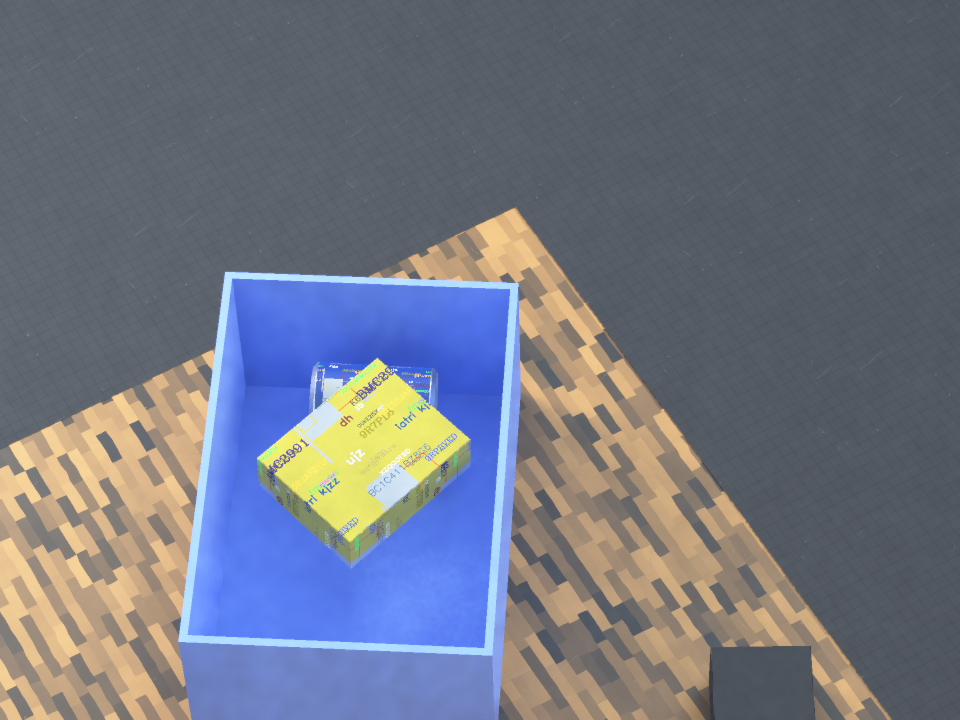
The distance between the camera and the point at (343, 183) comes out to 457 cm.
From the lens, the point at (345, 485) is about 315 cm away.
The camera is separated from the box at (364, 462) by 316 cm.
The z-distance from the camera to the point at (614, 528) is 332 cm.
